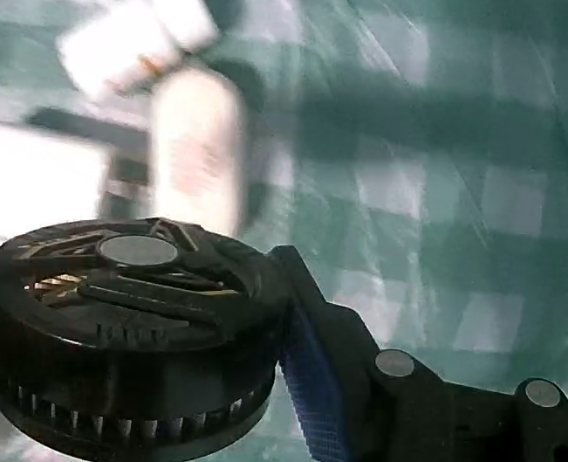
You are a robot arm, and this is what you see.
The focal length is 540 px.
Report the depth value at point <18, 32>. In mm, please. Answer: About 210 millimeters.
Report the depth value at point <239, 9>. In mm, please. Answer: About 217 millimeters.
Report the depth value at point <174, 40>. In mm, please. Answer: About 194 millimeters.
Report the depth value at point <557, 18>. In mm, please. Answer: About 228 millimeters.
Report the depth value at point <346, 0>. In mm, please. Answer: About 220 millimeters.
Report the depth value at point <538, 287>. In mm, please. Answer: About 256 millimeters.
